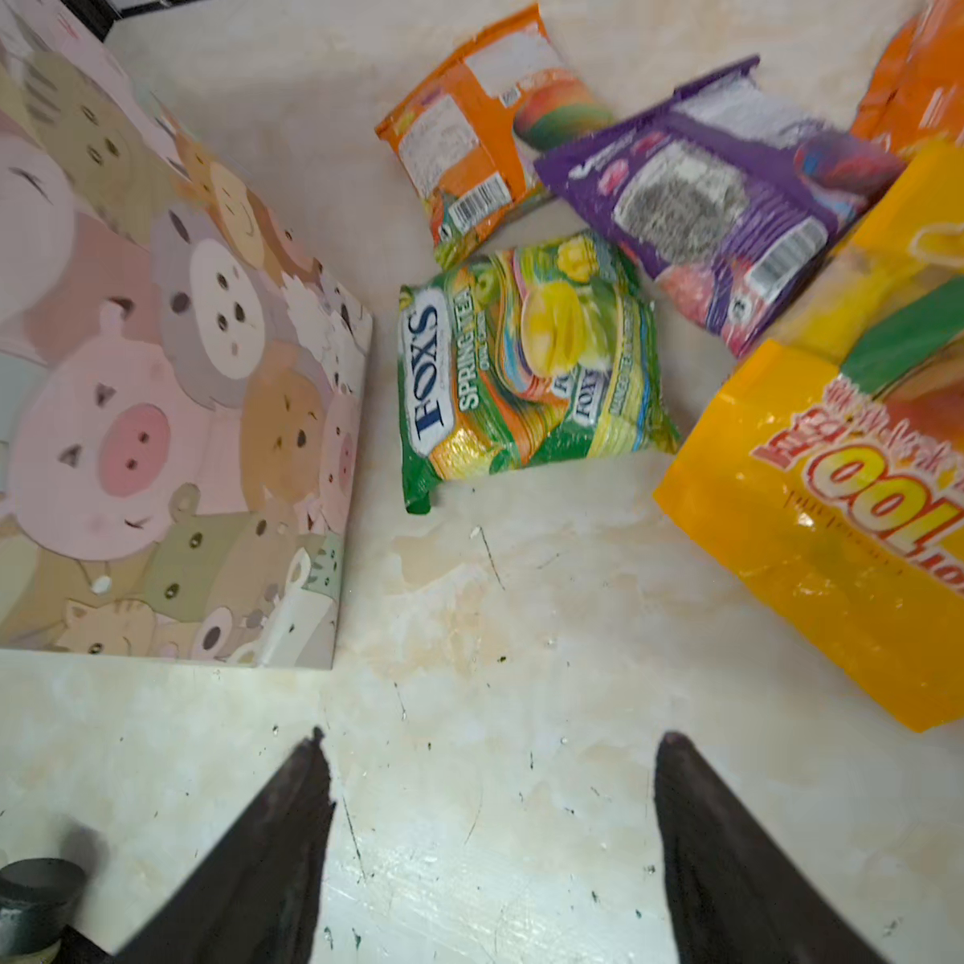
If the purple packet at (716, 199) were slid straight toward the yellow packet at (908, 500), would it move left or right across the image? Right.
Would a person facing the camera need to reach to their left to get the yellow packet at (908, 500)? Yes.
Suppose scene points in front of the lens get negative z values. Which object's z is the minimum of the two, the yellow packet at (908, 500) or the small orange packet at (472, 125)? The small orange packet.
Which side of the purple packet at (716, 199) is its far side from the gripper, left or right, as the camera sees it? Right.
